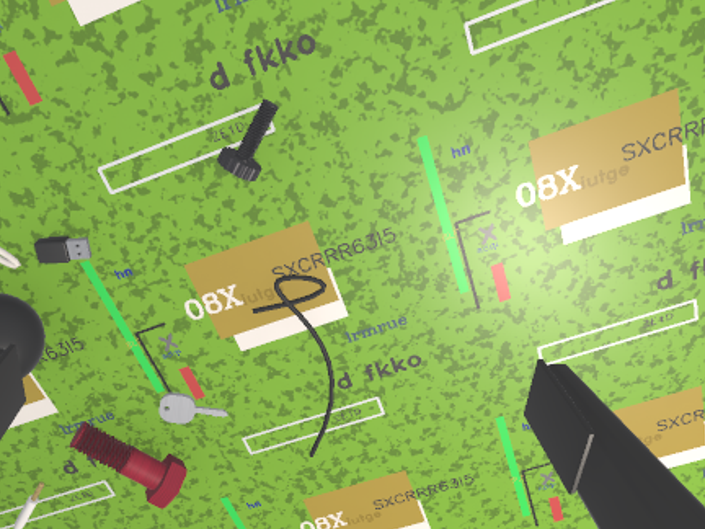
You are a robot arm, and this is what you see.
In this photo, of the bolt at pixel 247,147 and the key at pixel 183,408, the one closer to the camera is the bolt.
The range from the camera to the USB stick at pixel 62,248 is 32.2 cm.
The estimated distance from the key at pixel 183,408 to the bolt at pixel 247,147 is 19.2 cm.
